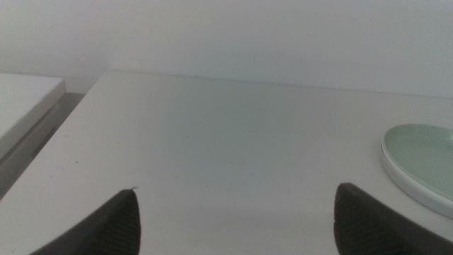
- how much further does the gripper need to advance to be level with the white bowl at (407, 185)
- About 230 millimeters
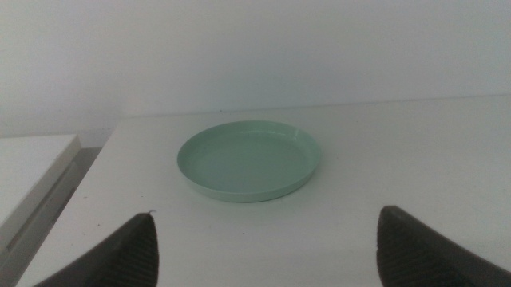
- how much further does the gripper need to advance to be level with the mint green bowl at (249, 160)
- About 342 millimeters
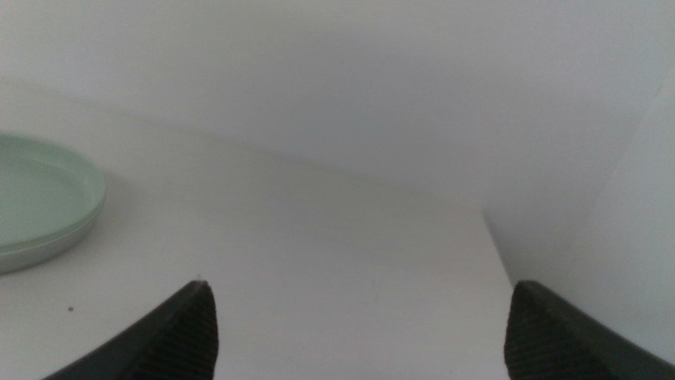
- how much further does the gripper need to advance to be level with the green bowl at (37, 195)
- About 281 millimeters
